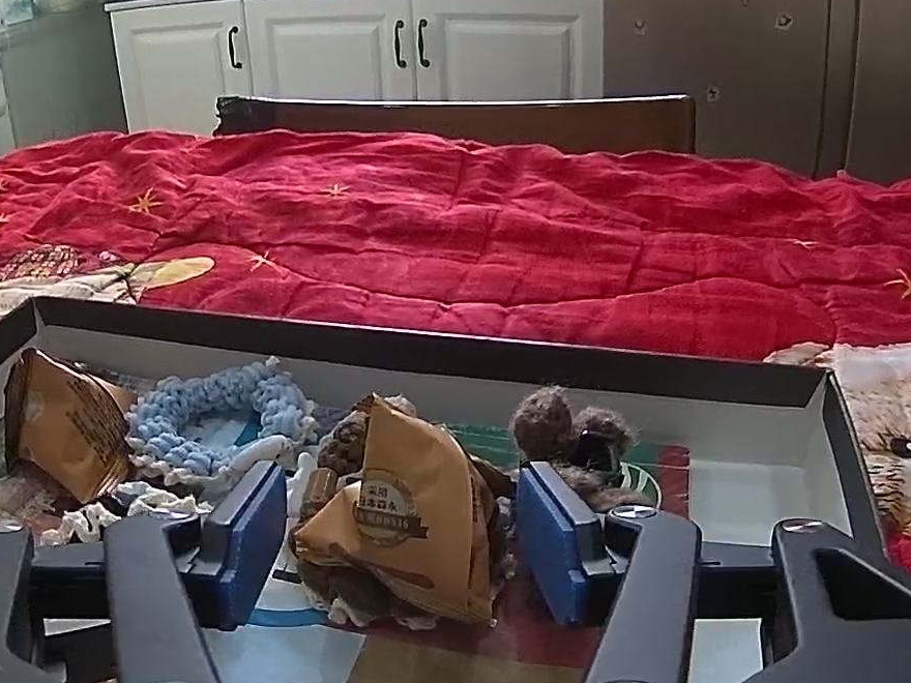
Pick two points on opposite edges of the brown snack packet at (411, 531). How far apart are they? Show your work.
True size ~ 4.1 cm
Opposite edges: (388, 587), (451, 435)
Apparent size = sqrt((451 - 388)**2 + (587 - 435)**2) = 165 px
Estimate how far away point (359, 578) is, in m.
0.20
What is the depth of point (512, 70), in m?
1.69
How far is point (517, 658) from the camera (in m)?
0.18
